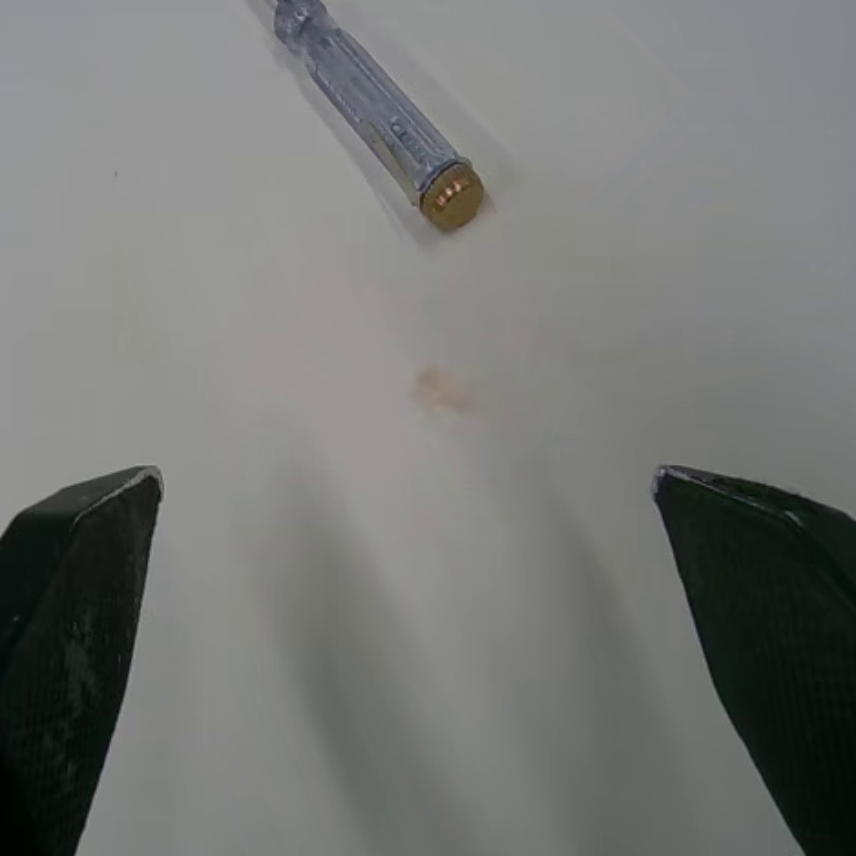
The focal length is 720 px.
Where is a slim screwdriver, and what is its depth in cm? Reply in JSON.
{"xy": [373, 112], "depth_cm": 15.6}
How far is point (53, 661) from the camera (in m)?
0.07
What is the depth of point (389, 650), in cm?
13.2
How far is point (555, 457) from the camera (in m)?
0.13
